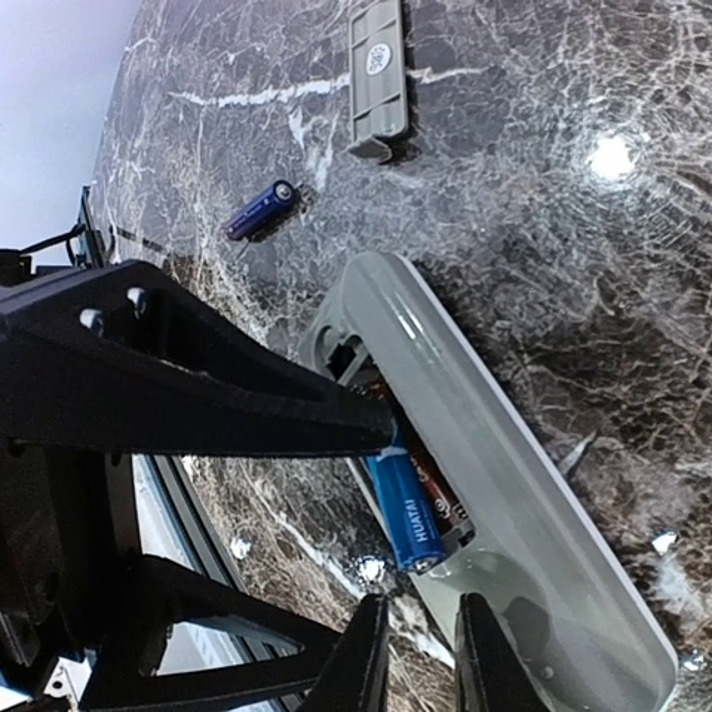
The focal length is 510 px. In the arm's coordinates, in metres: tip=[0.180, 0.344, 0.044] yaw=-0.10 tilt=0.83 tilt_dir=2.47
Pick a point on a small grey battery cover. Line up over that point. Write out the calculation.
Small grey battery cover: at (378, 67)
Going straight down, the gripper lands at: (465, 592)
Error right in the image ≈ -0.046 m
Error up in the image ≈ 0.142 m
Image right, in the arm's axes = (cos(yaw), sin(yaw)) = (cos(-0.10), sin(-0.10)) = (0.995, -0.100)
Image up, in the arm's axes = (-sin(yaw), cos(yaw)) = (0.100, 0.995)
Move = error right · image right + error up · image up = -0.046 · (0.995, -0.100) + 0.142 · (0.100, 0.995) = (-0.032, 0.146) m
New position = tip + move = (0.180, 0.344) + (-0.032, 0.146) = (0.148, 0.490) m
Distance to move = √((-0.032)² + 0.146²) = 0.149 m
Lined up to begin with (within 0.02 m)? 0.149 ≥ 0.02, so no
